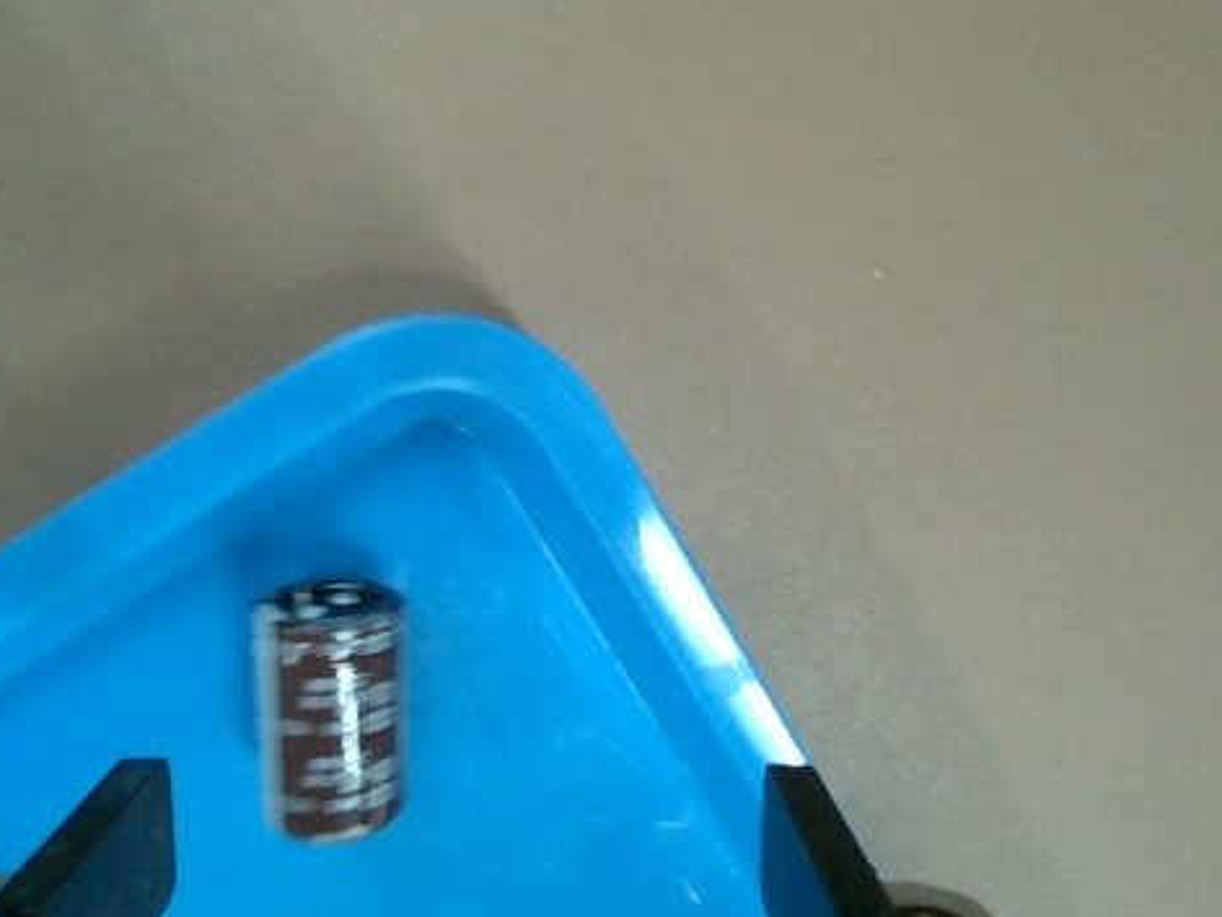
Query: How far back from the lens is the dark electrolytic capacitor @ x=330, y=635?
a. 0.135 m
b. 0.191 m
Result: b. 0.191 m
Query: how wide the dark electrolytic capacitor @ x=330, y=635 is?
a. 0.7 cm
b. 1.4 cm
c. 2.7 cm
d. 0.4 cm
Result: c. 2.7 cm
